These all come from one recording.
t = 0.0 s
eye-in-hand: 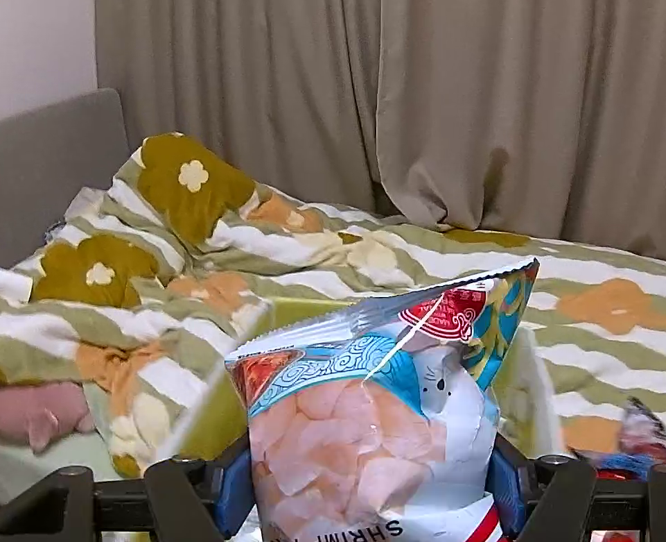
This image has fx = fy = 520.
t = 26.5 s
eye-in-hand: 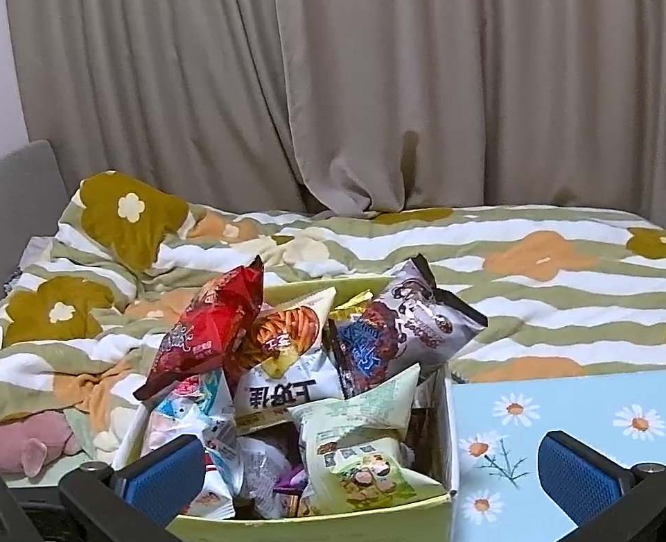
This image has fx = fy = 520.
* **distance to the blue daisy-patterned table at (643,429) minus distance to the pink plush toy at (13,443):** -30.0cm
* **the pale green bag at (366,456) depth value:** 26.9cm
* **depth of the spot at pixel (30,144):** 145.0cm
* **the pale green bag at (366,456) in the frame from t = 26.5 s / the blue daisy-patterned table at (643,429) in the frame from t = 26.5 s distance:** 35.3cm
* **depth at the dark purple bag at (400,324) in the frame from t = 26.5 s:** 34.6cm
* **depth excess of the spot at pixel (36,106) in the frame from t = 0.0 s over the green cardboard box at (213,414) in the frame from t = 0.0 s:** 90.1cm
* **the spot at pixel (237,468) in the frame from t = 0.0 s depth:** 11.0cm
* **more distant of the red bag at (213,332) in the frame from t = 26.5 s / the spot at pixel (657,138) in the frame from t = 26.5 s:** the spot at pixel (657,138) in the frame from t = 26.5 s
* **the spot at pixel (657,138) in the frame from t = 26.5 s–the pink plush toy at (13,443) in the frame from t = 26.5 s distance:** 184.7cm
